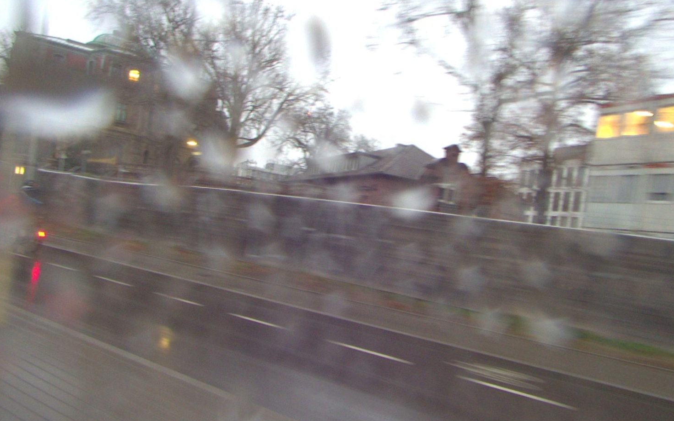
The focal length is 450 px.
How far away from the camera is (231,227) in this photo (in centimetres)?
1433

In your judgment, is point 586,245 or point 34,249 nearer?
point 586,245

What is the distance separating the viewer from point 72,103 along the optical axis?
62259 mm

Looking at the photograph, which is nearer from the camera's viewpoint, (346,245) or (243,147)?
(346,245)

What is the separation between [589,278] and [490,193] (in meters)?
7.67

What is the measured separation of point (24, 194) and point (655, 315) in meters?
15.1

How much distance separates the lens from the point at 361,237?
12009 millimetres

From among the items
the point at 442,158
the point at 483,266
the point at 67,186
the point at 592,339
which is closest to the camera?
the point at 592,339

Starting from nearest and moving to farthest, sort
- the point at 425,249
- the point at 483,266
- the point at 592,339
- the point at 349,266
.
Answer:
1. the point at 592,339
2. the point at 483,266
3. the point at 425,249
4. the point at 349,266

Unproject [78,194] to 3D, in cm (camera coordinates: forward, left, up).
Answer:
(1889, 1068, 61)

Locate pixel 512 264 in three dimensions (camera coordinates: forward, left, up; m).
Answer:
(9.96, -3.87, -1.14)

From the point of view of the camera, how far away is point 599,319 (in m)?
9.04

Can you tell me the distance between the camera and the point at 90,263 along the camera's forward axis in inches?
487

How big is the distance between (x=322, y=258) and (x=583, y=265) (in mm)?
6369

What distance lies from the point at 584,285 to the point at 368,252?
16.4ft

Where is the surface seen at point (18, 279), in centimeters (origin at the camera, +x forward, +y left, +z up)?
(1225, 862, -181)

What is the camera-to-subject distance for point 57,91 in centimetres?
6175

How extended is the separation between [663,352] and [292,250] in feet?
29.2

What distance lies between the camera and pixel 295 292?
10.4 metres

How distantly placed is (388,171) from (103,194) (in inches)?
996

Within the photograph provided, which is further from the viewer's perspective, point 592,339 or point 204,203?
point 204,203

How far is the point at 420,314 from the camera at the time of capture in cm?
936

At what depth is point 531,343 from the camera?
806cm
